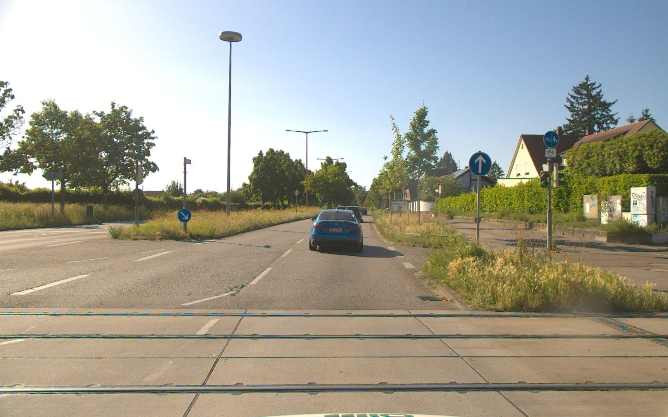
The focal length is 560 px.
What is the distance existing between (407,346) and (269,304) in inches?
127

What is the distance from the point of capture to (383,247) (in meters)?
22.1

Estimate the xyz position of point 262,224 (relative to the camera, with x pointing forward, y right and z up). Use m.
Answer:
(38.34, -5.24, -1.24)

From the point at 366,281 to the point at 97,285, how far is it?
5480 mm

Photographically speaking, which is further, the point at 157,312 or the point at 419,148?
the point at 419,148

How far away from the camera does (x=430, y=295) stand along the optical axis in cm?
1049

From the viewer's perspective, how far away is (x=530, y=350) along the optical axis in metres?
6.37

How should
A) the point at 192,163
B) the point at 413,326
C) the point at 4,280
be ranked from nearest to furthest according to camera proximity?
the point at 413,326 → the point at 4,280 → the point at 192,163

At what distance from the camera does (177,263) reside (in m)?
15.0

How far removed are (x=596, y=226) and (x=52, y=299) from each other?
2183cm

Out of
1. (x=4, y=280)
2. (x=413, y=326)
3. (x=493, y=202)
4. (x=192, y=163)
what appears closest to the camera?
(x=413, y=326)

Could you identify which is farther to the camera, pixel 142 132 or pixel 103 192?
pixel 103 192

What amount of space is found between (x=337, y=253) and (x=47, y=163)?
147 ft

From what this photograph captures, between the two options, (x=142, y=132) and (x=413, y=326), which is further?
(x=142, y=132)

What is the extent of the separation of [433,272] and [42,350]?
8276 millimetres

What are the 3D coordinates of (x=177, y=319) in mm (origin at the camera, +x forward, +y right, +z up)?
(7956, -2297, -1540)

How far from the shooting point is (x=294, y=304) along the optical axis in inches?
364

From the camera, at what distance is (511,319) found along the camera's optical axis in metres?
8.23

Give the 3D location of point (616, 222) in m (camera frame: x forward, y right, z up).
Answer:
(22.43, 11.06, -0.66)

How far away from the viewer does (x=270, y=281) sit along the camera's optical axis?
12.0m

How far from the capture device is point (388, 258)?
17622 millimetres

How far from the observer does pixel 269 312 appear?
28.3 feet

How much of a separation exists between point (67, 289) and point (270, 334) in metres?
5.41
